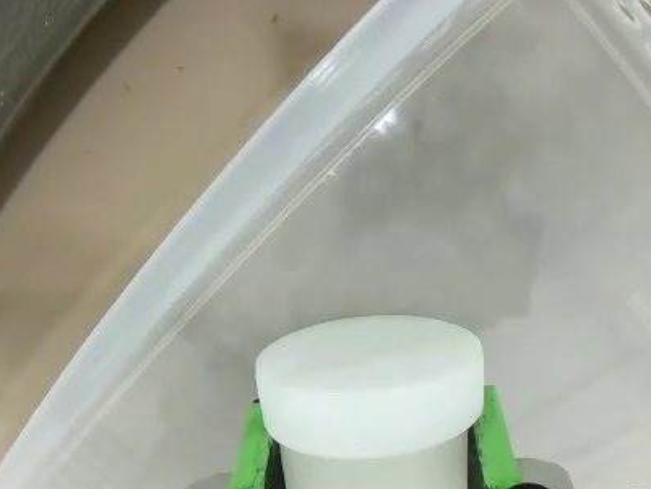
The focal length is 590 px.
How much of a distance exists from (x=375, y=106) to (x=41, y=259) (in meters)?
0.109

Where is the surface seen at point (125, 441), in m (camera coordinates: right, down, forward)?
(-0.069, 0.065, 0.186)

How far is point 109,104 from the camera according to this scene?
14.6 cm

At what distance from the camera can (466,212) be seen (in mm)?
144

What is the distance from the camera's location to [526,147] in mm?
136

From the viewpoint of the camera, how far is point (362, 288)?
0.510ft

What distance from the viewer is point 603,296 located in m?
0.148

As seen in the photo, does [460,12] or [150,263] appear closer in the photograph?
[460,12]

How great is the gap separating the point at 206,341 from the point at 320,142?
0.220 ft

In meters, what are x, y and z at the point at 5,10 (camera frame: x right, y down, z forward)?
(-0.089, -0.066, 0.138)

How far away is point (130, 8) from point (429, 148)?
83 millimetres

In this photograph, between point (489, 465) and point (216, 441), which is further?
point (216, 441)

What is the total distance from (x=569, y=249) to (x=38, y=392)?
177 millimetres

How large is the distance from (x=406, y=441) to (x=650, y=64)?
0.103 m

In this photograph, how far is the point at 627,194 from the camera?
13.7 cm

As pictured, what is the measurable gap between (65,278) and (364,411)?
0.105m

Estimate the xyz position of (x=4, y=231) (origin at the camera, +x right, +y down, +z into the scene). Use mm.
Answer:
(-100, -6, 164)

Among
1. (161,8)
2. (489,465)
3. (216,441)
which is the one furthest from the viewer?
(216,441)

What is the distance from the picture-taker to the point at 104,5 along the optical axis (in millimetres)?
137

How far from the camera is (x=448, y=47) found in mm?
130

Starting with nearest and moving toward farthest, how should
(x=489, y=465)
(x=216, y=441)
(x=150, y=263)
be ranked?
(x=489, y=465)
(x=150, y=263)
(x=216, y=441)

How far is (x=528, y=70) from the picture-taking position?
13.0 cm

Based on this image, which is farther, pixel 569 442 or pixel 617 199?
pixel 569 442
